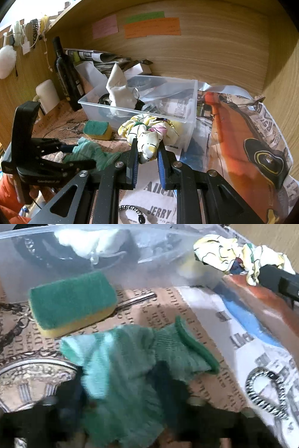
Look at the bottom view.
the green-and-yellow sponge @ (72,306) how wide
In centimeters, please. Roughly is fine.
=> 4
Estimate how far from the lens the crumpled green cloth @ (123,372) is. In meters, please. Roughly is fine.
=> 0.10
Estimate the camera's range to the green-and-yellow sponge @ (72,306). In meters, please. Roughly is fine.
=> 0.13
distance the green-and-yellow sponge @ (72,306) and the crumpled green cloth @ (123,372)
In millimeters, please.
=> 58
